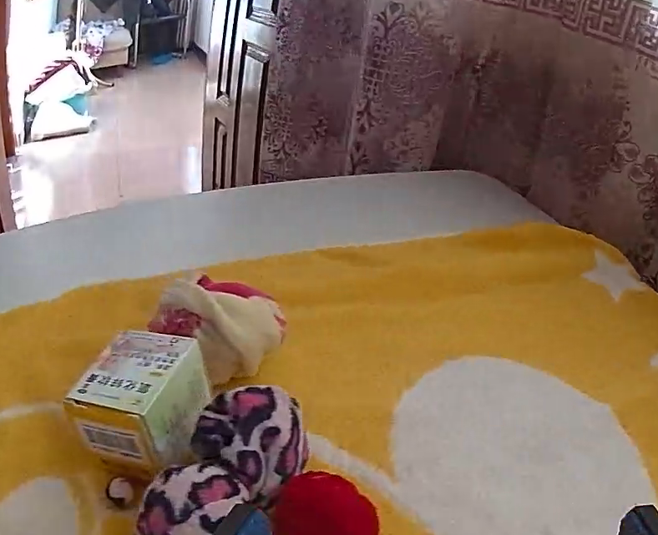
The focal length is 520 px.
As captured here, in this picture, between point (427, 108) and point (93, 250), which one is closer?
point (93, 250)

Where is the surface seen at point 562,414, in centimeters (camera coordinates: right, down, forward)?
(12.8, 7.9, 25.3)

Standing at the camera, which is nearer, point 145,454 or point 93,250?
point 145,454

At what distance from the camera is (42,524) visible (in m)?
0.18

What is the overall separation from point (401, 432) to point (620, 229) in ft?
1.13

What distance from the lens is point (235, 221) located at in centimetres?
42.4

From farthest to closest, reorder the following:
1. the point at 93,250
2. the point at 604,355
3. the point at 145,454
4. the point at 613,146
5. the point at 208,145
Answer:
1. the point at 208,145
2. the point at 613,146
3. the point at 93,250
4. the point at 604,355
5. the point at 145,454

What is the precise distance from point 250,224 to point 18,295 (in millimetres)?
194

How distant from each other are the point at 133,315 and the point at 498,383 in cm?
22.6

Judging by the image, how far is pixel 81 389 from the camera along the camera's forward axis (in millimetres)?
194

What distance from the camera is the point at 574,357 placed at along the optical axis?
0.30m

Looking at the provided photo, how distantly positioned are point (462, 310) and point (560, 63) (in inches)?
10.88

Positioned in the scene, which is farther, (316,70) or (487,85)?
(316,70)

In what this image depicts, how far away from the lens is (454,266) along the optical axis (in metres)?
0.36

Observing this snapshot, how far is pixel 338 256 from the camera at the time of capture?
375mm

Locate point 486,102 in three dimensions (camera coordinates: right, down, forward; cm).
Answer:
(16.5, -19.1, 53.9)

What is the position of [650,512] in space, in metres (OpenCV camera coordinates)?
(0.068, 0.051, 0.085)

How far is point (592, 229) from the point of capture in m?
0.46

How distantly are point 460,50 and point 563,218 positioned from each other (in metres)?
0.21

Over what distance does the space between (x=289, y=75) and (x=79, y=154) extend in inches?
81.34

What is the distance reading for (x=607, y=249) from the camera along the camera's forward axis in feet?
1.33

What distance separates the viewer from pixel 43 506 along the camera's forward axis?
7.49 inches

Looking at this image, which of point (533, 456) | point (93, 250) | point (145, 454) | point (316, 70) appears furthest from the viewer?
point (316, 70)
